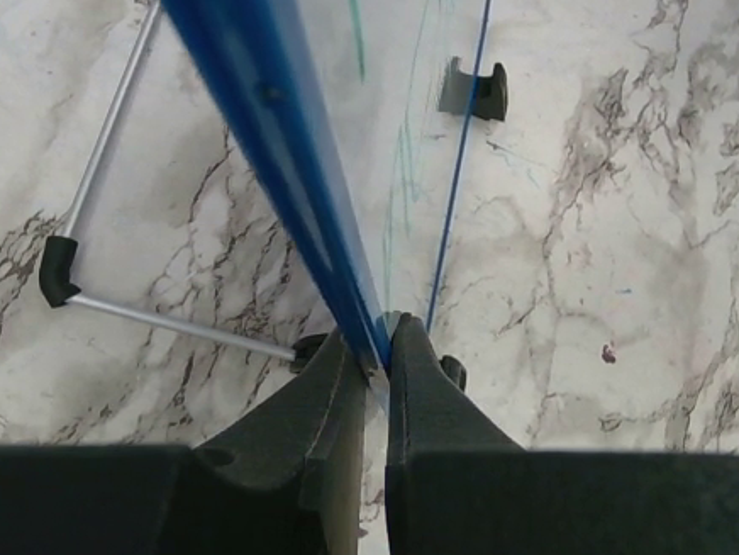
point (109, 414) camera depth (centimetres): 25.5
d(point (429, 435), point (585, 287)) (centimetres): 27.1
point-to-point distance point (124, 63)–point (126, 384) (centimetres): 13.3
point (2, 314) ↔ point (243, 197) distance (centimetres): 10.0
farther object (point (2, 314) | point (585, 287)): point (585, 287)
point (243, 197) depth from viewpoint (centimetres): 28.7
